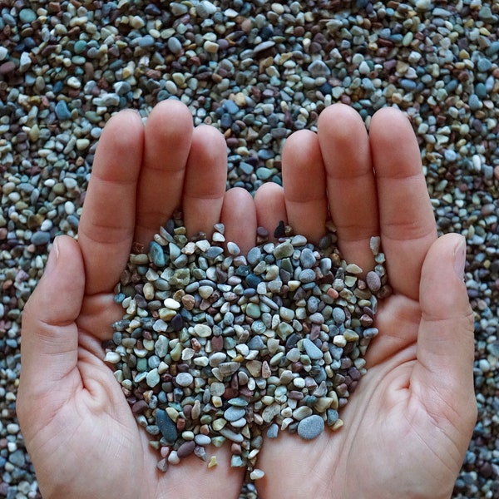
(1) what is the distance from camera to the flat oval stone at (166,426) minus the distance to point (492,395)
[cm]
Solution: -7.7
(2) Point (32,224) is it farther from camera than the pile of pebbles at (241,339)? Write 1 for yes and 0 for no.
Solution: 1
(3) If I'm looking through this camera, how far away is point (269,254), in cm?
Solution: 35.2
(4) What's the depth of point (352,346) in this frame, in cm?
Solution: 34.5
